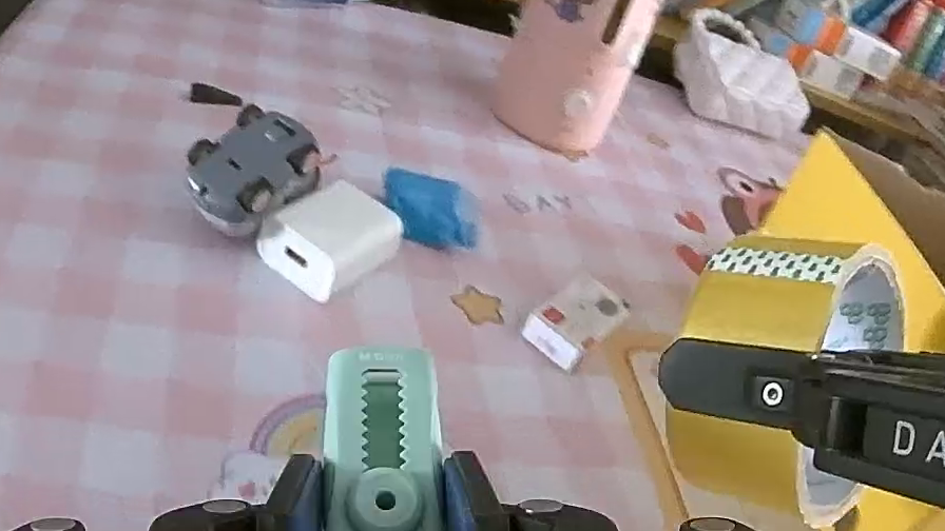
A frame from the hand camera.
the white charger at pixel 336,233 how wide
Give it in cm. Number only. 6
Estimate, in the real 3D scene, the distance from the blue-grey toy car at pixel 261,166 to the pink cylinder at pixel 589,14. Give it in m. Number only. 0.24
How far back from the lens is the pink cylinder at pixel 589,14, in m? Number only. 0.45
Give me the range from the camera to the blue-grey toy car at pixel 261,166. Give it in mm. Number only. 334
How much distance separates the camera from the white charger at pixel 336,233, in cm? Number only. 34
